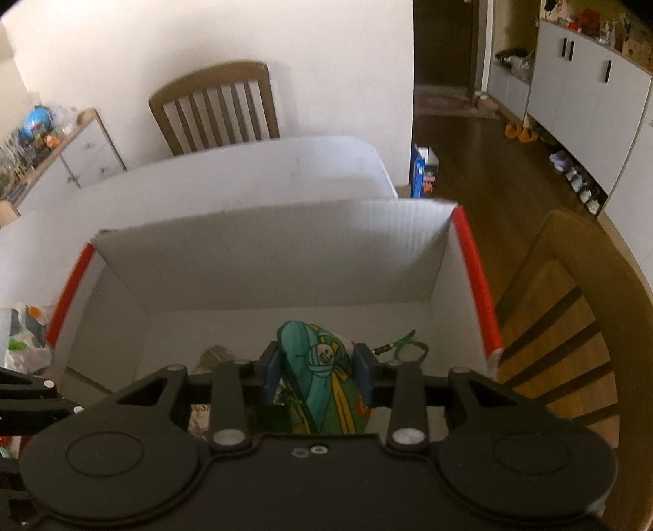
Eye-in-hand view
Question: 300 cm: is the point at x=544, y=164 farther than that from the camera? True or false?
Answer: false

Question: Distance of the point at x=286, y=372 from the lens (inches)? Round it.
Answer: 5 in, roughly.

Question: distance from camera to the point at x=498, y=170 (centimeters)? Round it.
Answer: Its depth is about 154 cm.

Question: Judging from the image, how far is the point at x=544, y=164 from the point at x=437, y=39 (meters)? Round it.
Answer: Close to 1.38 m.

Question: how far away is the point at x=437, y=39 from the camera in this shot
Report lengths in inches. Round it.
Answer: It's about 72 in away.

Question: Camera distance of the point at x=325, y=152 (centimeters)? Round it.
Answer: I'd say 40 cm.

